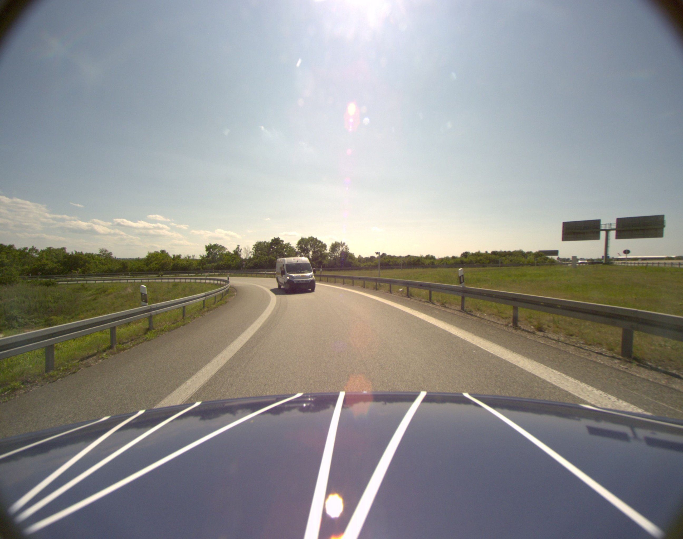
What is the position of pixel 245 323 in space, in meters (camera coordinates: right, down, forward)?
(-3.30, 1.72, 8.12)

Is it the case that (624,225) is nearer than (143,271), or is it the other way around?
(624,225)

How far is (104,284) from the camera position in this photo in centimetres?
4696

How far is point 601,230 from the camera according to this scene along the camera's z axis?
4919cm

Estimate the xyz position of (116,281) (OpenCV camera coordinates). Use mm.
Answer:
(-45771, 1870, 48387)

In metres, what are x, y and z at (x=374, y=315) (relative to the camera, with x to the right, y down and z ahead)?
(1.07, 1.44, 8.03)

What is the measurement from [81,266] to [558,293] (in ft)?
357

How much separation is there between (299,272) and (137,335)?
10.5 metres

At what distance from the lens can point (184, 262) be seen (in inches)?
2843

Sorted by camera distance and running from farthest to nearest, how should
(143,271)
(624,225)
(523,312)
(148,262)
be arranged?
(148,262) > (143,271) > (624,225) > (523,312)

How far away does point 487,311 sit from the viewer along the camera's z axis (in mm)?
8062

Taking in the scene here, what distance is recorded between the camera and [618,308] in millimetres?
7116

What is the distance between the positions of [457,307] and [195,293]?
73.7 feet

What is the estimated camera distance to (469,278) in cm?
2120

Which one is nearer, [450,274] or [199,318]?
[199,318]

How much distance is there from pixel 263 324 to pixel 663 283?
796 inches

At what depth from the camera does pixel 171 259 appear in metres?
73.6

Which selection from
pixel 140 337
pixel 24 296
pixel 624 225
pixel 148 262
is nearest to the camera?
pixel 140 337

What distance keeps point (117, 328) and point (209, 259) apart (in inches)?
3201

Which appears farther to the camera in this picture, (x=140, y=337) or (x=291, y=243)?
(x=291, y=243)

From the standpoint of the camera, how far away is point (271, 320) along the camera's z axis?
8.33 m

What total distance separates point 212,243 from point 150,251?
20.1 m

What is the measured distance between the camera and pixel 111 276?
60.2 meters
